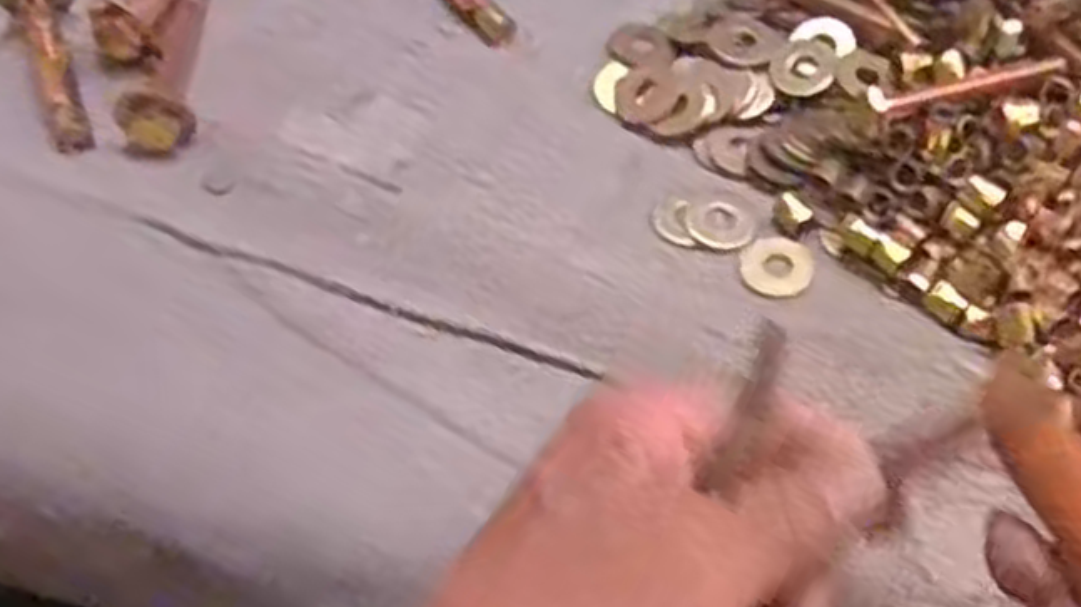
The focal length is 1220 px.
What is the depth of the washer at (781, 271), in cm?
34.6
